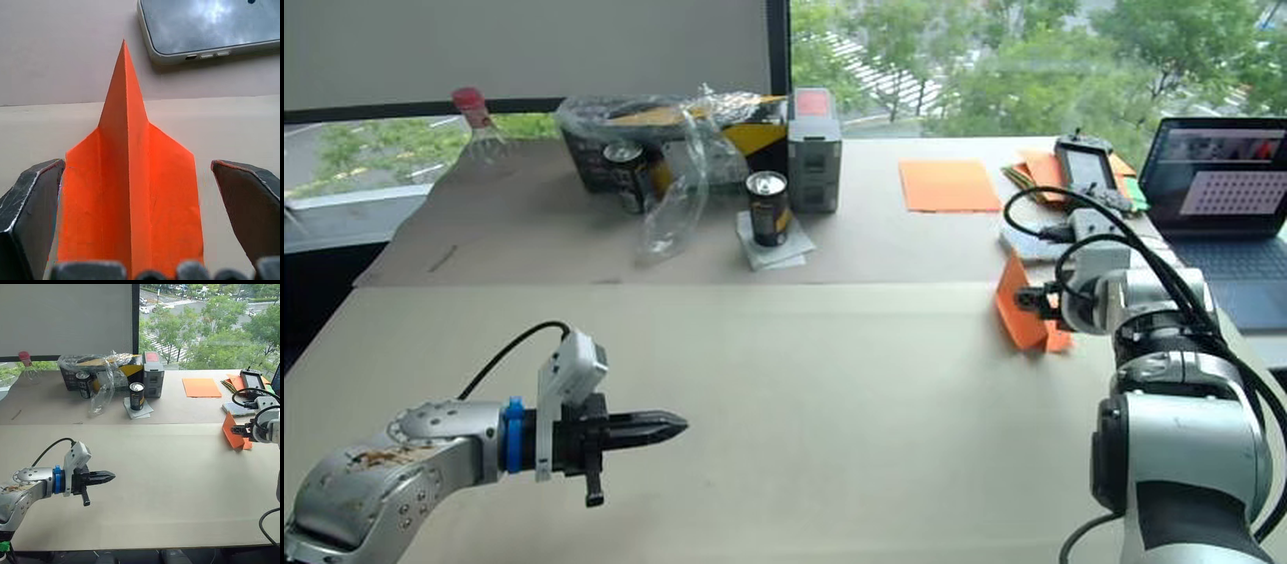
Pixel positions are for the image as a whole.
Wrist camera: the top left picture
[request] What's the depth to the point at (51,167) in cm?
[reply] 8.6
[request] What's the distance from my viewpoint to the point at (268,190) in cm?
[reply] 7.0
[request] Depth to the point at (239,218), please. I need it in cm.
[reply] 8.7
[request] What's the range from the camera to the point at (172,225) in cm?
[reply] 13.3
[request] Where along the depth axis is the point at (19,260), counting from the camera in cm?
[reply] 6.0
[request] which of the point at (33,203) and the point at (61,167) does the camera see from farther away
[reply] point at (61,167)
